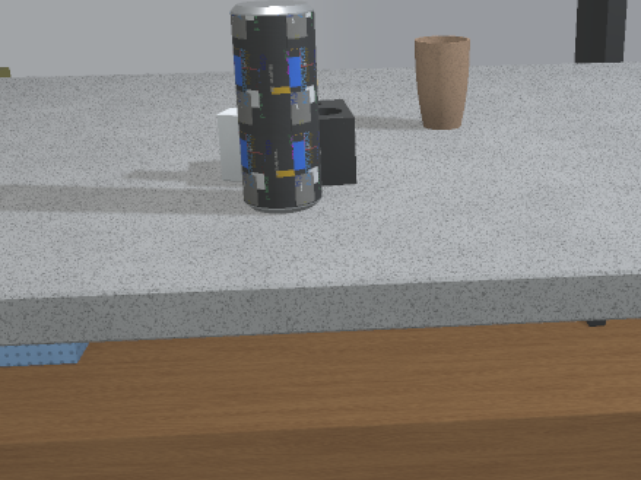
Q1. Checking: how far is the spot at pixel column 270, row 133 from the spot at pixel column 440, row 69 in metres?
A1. Approx. 0.255 m

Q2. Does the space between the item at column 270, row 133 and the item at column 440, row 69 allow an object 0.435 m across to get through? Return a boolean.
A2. False

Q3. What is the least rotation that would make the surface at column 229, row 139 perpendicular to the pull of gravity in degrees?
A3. Approx. 90 degrees

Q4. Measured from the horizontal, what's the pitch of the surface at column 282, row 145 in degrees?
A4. Approx. 90 degrees

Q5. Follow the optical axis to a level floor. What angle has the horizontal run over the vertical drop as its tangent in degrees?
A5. Approx. 69 degrees

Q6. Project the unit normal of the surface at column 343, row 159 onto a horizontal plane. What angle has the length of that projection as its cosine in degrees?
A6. Approx. 0 degrees

